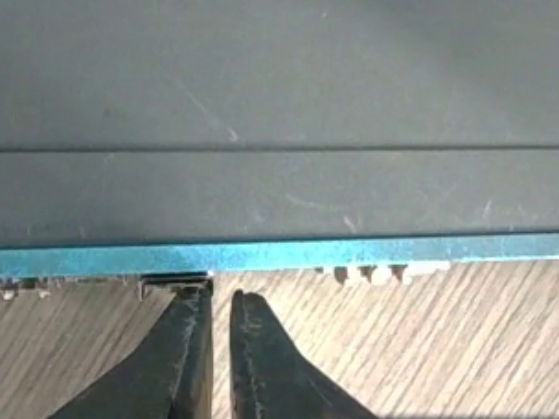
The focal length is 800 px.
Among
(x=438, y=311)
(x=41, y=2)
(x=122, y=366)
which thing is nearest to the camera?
(x=122, y=366)

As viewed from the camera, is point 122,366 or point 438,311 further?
point 438,311

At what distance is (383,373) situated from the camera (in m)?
0.19

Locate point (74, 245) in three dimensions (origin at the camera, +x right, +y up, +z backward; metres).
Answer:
(-0.034, -0.006, -0.129)

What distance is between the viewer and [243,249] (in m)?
0.14

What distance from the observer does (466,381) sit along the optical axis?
0.20 meters

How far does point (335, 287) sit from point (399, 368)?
0.083 ft

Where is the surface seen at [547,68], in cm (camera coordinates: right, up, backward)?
(4.9, 2.6, -14.8)

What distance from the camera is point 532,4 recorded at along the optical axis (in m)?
0.15

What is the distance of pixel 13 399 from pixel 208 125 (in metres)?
0.08

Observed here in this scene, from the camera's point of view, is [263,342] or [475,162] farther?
[475,162]

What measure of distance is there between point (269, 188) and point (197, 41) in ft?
0.09

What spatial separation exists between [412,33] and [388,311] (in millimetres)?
73

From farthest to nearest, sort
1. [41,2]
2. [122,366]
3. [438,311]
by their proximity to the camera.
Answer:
[438,311] → [41,2] → [122,366]

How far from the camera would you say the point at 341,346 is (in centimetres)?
18.6

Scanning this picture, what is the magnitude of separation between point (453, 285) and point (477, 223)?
5.0 cm

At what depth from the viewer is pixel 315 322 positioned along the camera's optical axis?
185mm

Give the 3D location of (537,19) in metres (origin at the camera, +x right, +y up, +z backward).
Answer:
(0.047, 0.035, -0.148)

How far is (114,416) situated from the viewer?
0.08 meters

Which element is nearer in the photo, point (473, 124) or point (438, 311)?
point (473, 124)

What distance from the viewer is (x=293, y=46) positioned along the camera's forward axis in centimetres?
13.6

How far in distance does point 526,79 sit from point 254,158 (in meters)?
0.05

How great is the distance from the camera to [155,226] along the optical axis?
0.13m
